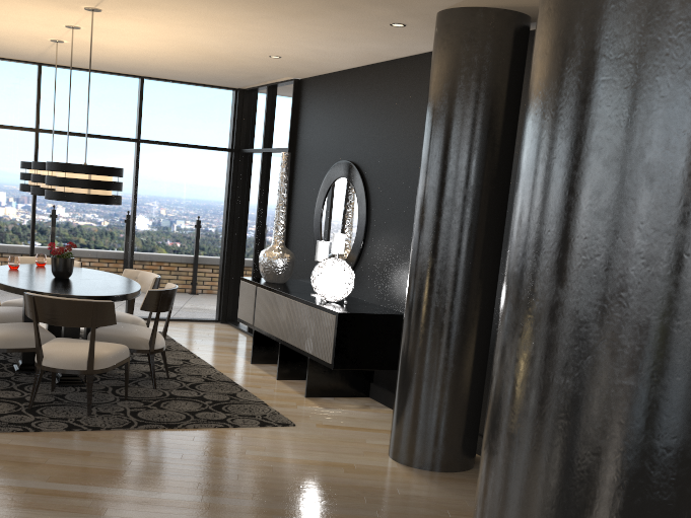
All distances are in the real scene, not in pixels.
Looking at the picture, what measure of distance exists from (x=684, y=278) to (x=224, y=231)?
30.9 ft

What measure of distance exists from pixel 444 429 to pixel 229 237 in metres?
5.61

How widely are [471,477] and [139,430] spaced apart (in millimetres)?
2134

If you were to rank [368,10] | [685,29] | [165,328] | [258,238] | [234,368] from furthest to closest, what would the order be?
1. [258,238]
2. [234,368]
3. [165,328]
4. [368,10]
5. [685,29]

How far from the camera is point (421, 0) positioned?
17.2 feet

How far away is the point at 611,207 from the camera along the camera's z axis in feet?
4.50

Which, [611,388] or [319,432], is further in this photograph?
[319,432]

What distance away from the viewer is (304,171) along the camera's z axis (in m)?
8.90

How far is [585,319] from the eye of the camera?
139cm

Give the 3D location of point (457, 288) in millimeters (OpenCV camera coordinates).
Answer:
(660, 179, 5383)

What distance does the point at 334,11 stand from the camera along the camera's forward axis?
572 cm

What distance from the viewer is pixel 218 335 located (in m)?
9.76

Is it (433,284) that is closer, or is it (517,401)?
(517,401)

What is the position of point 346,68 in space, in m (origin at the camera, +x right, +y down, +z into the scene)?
(0.00, -1.68, 8.15)

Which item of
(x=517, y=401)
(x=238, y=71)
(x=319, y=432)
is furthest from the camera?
(x=238, y=71)

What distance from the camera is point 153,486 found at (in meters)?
4.65

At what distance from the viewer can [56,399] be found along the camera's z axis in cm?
618

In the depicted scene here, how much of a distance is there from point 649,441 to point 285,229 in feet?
23.5

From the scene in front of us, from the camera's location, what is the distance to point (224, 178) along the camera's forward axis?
10559mm

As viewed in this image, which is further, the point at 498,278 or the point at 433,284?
the point at 498,278

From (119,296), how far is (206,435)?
1.35m

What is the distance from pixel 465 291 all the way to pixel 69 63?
19.1 feet

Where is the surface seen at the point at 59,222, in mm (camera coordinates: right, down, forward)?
(-3165, -408, 9806)
